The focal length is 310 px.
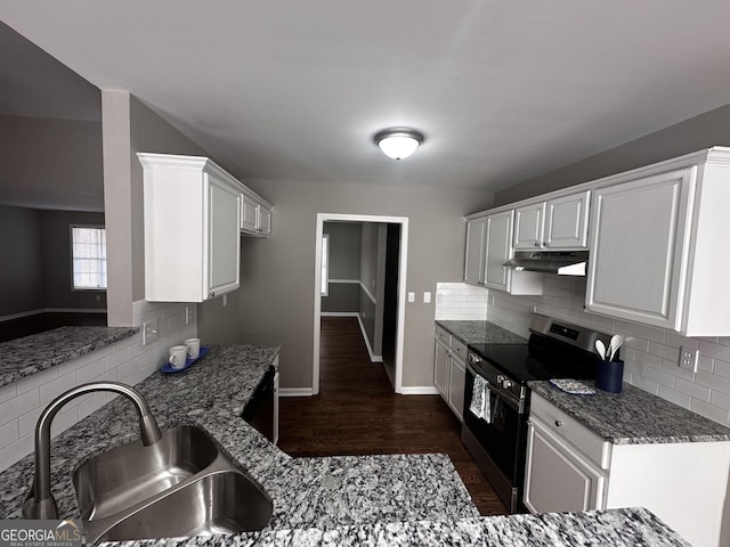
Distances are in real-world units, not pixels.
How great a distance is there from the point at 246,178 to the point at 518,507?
144 inches

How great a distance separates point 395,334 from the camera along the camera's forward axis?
12.8ft

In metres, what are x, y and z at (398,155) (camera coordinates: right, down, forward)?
(0.22, -0.78, 2.03)

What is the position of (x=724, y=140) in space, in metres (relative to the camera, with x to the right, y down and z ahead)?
(1.77, -0.65, 1.50)

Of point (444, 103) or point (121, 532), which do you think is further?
point (444, 103)

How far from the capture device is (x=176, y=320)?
2133mm

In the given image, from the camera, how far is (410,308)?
3629mm

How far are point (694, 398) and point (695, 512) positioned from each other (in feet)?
1.71

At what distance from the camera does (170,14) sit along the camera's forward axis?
104cm

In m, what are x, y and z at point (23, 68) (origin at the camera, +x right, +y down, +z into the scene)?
(-1.73, -1.04, 1.55)

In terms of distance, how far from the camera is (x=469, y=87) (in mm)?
1430

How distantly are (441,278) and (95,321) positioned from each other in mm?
6386

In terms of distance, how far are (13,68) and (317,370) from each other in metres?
3.22

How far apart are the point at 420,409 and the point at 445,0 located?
11.0 ft

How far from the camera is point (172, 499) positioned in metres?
1.05

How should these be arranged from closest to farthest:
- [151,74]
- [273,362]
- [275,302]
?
[151,74] → [273,362] → [275,302]

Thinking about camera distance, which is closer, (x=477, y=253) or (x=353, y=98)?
(x=353, y=98)

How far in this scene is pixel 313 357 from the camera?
3.56m

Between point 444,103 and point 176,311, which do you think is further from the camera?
point 176,311

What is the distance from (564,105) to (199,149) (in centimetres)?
243

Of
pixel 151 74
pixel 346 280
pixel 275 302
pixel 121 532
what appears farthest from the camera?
pixel 346 280

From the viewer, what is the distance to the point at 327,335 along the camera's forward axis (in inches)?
246

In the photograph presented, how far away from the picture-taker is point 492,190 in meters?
3.64
